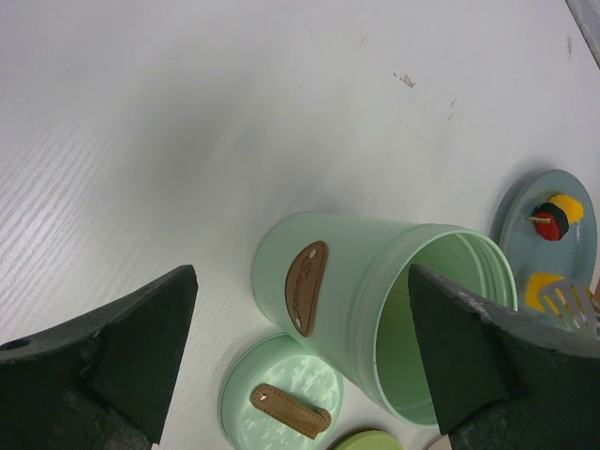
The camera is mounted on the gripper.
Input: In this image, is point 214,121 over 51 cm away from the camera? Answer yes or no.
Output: No
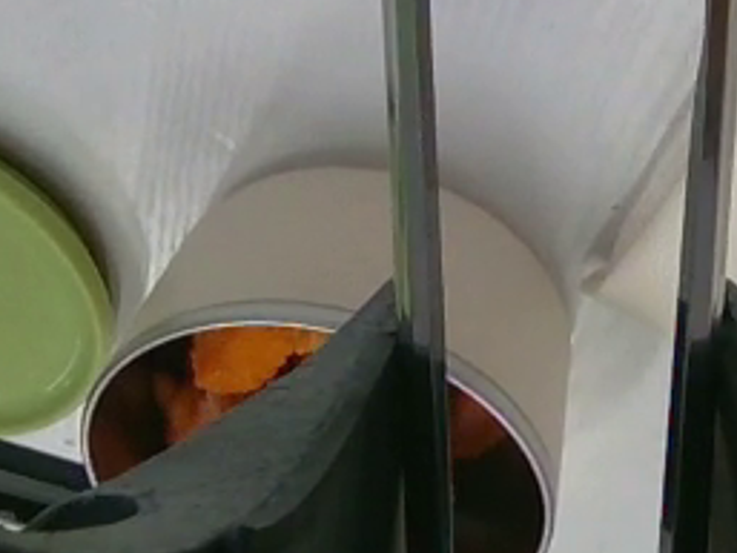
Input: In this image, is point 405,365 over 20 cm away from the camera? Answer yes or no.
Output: No
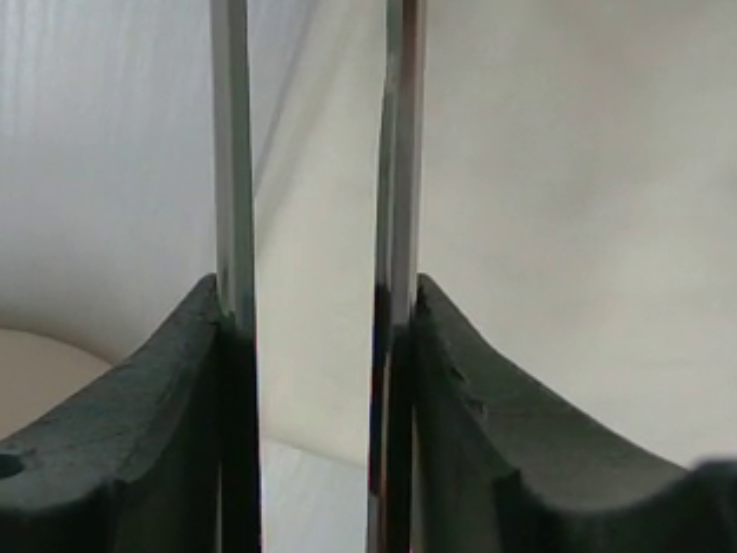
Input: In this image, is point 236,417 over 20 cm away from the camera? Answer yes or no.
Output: No
